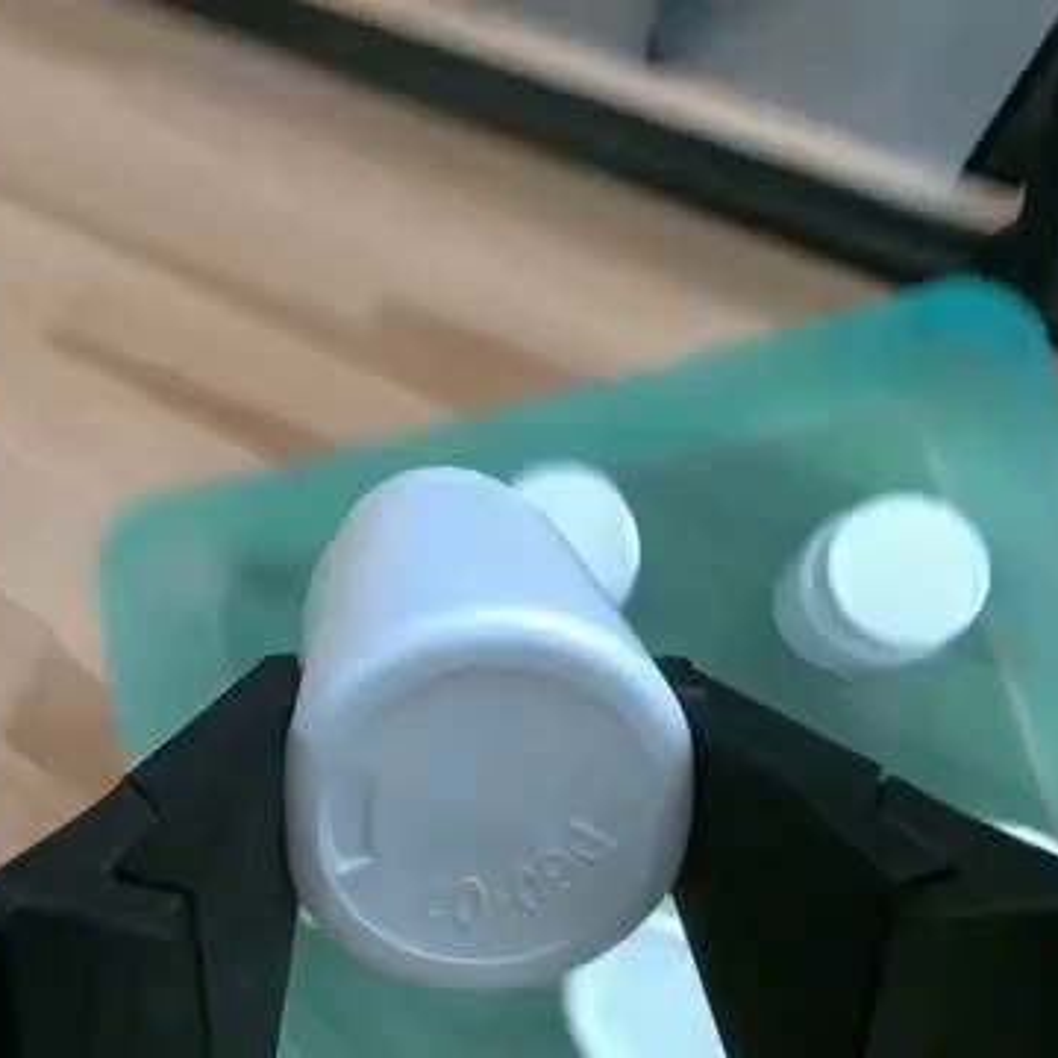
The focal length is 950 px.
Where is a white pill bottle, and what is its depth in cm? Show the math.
Pixel: (489, 771)
Opposite edges: (292, 728), (689, 728)
Size in the image = 689 - 292 = 397 px
Actual size ~ 3.6 cm
Distance from the camera = focal length * actual size / size in the image = 950 * 3.6 / 397 = 8.6 cm
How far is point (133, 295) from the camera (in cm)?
36.1
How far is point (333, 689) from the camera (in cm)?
8.4
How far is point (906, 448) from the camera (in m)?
0.291
